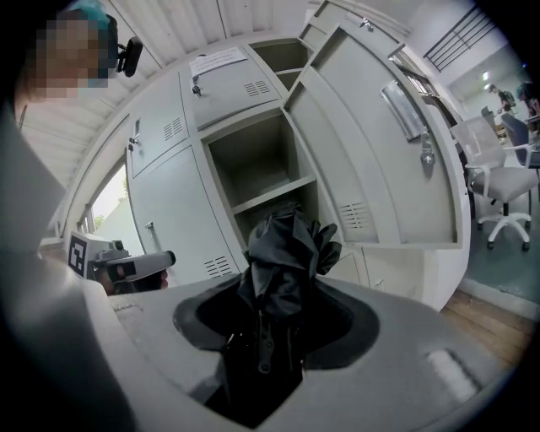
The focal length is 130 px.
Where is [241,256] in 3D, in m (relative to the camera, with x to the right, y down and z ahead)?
(-0.075, 0.110, 0.308)

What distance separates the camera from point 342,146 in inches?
8.89

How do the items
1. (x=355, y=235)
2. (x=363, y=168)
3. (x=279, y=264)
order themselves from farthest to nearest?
(x=355, y=235) → (x=363, y=168) → (x=279, y=264)

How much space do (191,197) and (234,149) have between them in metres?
0.279

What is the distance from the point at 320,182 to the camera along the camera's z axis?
1.090ft

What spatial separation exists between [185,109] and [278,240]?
50.4 centimetres

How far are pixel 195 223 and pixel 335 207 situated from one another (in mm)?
374

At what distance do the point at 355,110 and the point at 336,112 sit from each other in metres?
0.041

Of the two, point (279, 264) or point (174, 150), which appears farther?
point (174, 150)

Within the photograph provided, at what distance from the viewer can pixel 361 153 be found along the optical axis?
0.651 feet

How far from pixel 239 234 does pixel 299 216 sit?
248 millimetres

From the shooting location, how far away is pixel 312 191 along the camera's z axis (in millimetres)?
433

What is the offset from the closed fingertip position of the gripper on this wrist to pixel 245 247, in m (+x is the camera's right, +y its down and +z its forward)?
(-0.062, 0.037, 0.218)

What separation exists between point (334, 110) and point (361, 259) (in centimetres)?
38.0

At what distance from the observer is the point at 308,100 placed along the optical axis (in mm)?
234

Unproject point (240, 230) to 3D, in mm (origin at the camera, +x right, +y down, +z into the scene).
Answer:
(-87, 49, 356)

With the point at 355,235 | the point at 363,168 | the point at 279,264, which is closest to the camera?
the point at 279,264

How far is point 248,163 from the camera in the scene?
2.219ft

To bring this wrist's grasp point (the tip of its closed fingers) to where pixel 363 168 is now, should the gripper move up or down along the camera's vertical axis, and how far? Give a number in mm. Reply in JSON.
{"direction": "up", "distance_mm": 140}

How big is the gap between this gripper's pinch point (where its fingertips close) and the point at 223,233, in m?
0.231

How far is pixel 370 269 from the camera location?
0.310 metres

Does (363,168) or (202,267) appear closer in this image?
(363,168)

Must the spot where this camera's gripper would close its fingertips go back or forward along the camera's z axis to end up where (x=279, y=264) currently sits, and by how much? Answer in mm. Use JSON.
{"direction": "back", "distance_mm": 24}

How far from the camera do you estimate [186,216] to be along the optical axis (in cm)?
30.5

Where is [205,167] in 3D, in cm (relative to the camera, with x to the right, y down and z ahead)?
(-17.4, -12.1, 30.4)

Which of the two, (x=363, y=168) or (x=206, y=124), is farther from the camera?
(x=206, y=124)

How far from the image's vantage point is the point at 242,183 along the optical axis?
0.721 metres
